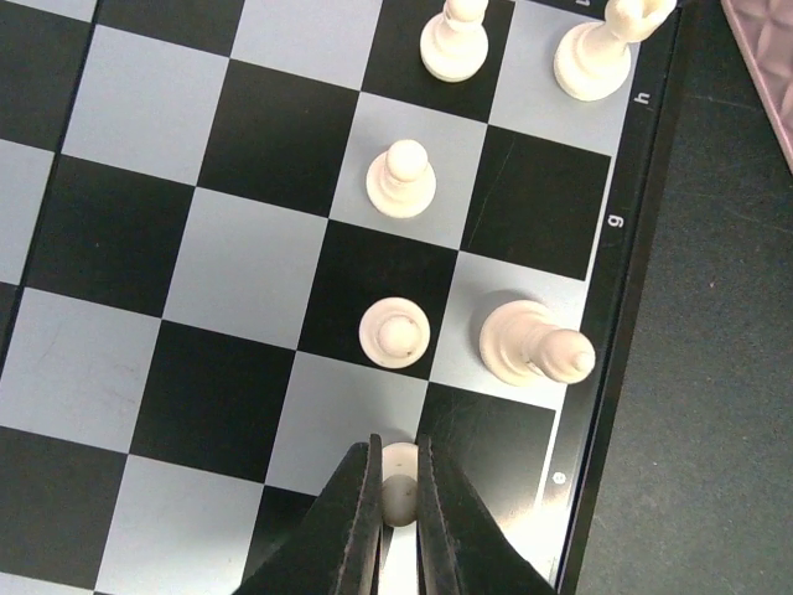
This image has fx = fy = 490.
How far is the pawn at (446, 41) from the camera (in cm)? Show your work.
True span ≈ 1.5 cm
Edge pixels: (420, 41), (487, 41)
Span in pixels = 487 - 420 = 67 px
Depth = focal length · true span / span in pixels = 490 · 1.5 / 67 = 11.0 cm
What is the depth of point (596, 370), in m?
0.12
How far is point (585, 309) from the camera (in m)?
0.12
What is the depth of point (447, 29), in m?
0.11
